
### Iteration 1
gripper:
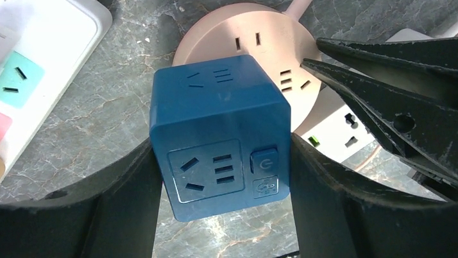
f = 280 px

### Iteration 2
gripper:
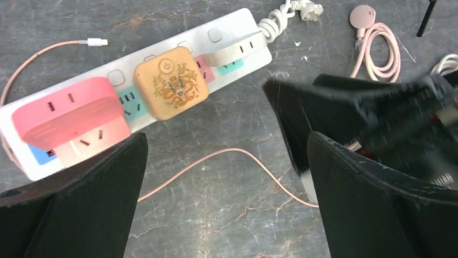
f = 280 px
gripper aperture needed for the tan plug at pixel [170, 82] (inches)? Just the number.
2.4
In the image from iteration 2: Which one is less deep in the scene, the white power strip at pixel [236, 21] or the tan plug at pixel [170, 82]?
tan plug
